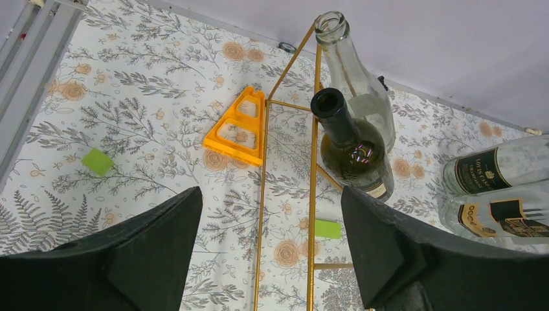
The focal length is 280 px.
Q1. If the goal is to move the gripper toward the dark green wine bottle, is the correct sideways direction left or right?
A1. Right

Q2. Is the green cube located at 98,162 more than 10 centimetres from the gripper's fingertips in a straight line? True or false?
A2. True

